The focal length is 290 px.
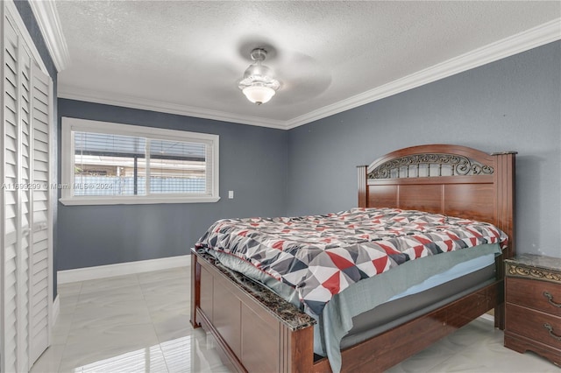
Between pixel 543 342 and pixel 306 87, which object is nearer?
pixel 543 342

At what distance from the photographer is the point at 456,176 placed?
265 centimetres

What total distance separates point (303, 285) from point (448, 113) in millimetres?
2500

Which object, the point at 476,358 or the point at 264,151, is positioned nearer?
the point at 476,358

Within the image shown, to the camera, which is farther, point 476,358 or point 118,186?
point 118,186

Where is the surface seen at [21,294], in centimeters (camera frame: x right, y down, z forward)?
(-142, 59, 158)

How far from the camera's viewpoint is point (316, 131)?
179 inches

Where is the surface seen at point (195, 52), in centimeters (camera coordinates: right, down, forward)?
(-74, -118, 252)

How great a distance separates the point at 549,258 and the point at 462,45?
1.81 meters

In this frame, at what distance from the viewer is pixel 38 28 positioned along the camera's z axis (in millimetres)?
1931

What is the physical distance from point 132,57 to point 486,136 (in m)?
3.27

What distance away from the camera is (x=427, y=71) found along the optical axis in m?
2.92

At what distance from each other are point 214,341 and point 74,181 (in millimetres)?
2815

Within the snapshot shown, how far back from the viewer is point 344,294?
1.33m

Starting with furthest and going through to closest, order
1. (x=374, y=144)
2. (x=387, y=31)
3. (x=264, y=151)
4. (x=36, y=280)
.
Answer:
(x=264, y=151) → (x=374, y=144) → (x=387, y=31) → (x=36, y=280)

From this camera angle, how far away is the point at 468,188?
2566 mm

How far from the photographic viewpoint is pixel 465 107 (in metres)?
2.71

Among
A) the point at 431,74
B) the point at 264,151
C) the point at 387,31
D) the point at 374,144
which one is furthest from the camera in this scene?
the point at 264,151

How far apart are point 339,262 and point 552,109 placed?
7.14ft

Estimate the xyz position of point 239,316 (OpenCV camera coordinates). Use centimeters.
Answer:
(-23, 74, 163)

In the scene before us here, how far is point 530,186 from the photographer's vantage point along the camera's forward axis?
2.29 meters

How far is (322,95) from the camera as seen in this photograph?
144 inches

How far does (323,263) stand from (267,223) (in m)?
1.15
